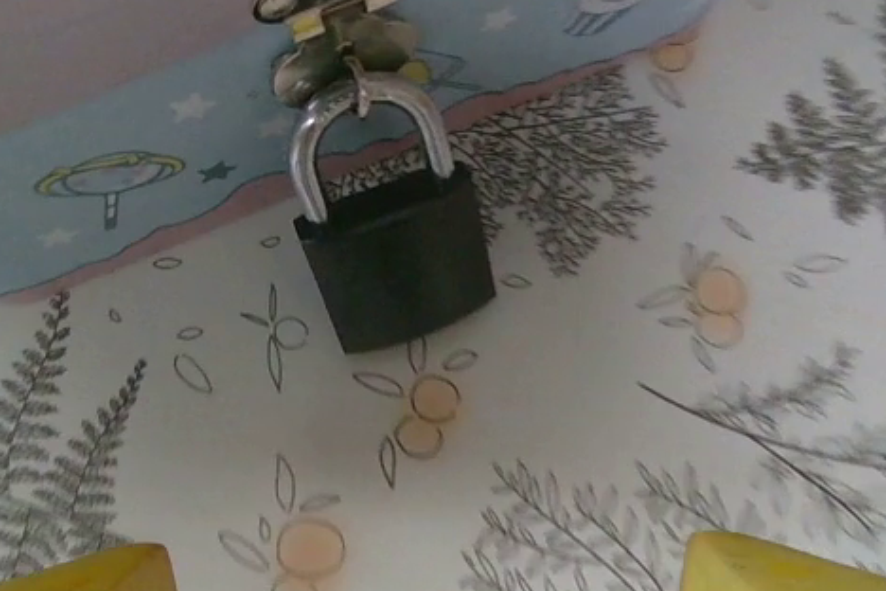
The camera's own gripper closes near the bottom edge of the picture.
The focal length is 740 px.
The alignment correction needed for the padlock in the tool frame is 0.5 centimetres left and 2.5 centimetres up.
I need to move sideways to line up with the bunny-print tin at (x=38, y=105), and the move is 4.9 centimetres left.
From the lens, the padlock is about 12.8 centimetres away.
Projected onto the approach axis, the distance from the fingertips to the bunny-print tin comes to 2.5 centimetres.
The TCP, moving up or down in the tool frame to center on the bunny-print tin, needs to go 5.4 centimetres up.
